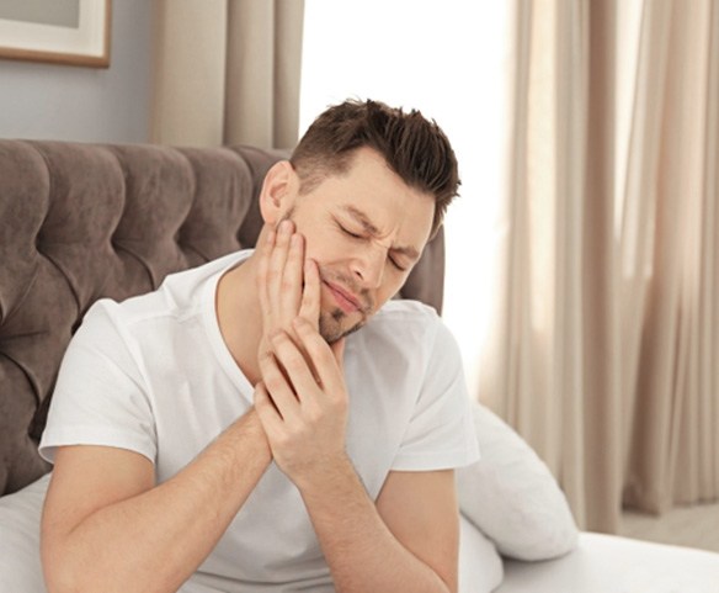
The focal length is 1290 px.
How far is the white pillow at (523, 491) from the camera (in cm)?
236.5
